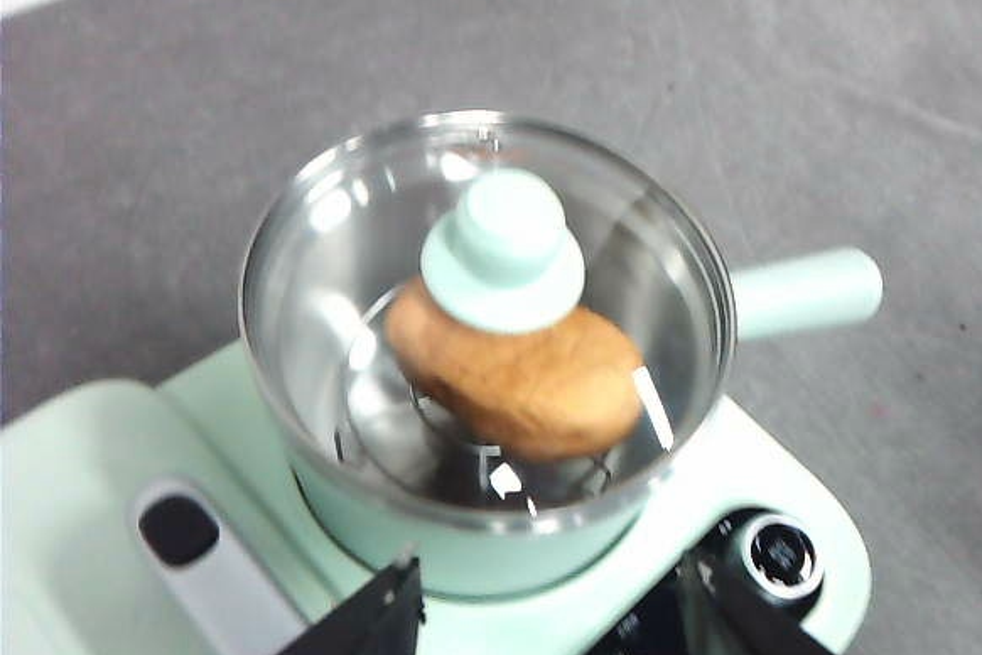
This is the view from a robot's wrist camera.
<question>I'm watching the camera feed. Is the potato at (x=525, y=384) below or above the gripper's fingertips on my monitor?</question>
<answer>Above.</answer>
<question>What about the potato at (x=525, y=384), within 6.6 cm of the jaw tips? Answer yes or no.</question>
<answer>No.</answer>
